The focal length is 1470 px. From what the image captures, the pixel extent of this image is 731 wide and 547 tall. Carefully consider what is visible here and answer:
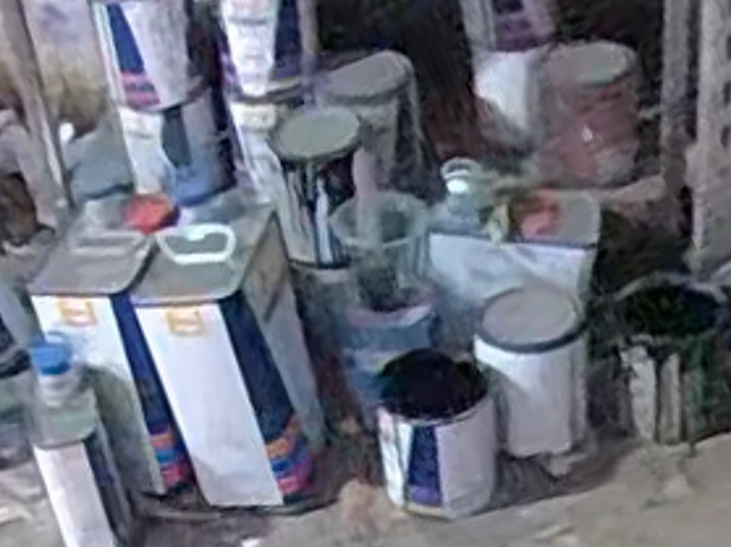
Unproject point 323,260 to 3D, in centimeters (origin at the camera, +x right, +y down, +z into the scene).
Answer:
(-3.8, -1.2, 134.1)

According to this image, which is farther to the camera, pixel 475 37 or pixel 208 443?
pixel 475 37

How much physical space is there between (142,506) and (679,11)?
0.66 metres

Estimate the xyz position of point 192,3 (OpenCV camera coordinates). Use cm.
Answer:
(-16.5, -25.6, 140.1)

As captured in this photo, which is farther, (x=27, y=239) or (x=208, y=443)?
(x=27, y=239)

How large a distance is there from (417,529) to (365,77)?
0.44 m

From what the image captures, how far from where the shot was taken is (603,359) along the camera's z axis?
1.35 meters

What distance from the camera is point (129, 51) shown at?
1.46m

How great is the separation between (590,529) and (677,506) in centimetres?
8.2

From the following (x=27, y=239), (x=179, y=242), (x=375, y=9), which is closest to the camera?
(x=179, y=242)

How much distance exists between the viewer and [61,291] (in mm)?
1255

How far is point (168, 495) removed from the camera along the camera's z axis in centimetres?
136.9

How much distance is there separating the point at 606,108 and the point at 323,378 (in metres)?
0.40

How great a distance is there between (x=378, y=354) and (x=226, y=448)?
0.16 meters

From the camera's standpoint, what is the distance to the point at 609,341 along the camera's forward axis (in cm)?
135.2

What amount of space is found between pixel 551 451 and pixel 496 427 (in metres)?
0.06

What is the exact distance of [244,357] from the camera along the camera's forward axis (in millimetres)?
1271

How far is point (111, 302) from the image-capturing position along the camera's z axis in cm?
125.1

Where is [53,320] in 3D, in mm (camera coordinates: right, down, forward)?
(-275, 41, 1278)

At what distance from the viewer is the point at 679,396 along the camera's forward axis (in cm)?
137.9

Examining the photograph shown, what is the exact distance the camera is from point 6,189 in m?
1.83

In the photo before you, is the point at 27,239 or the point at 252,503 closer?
the point at 252,503

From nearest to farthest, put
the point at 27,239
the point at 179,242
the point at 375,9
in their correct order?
the point at 179,242 → the point at 375,9 → the point at 27,239
